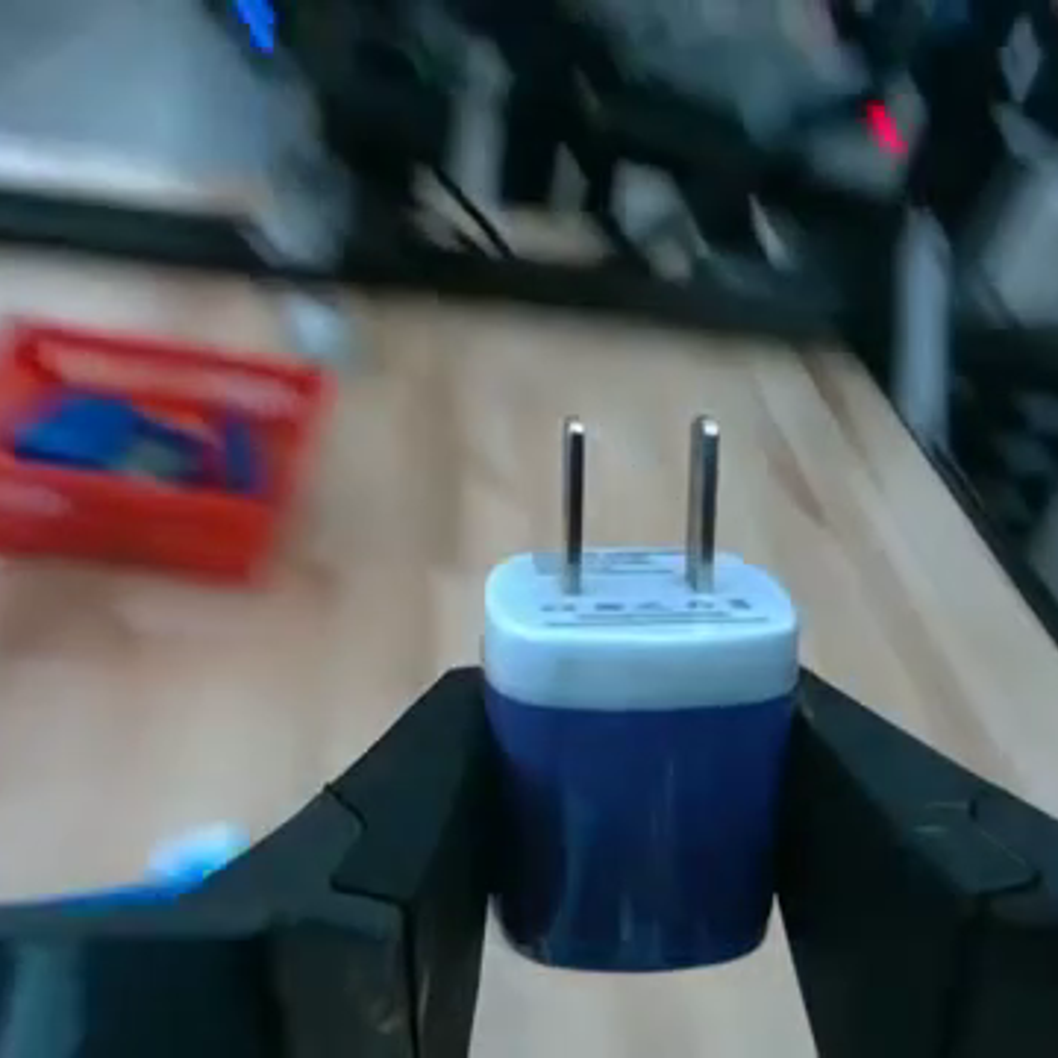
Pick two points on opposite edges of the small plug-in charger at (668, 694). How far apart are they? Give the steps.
True size: about 2.8 cm
Edges: (490, 699), (792, 692)
Size in the image = sqrt((792 - 490)^2 + (699 - 692)^2) = 302 px
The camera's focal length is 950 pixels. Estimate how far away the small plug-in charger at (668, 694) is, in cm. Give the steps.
Depth = focal length * true size / size in the image = 950 * 2.8 / 302 = 8.8 cm
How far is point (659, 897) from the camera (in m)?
0.087
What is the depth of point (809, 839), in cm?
8.5
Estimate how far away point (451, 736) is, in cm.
8.4
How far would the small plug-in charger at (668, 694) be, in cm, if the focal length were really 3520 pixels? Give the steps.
Depth = focal length * true size / size in the image = 3520 * 2.8 / 302 = 32.6 cm
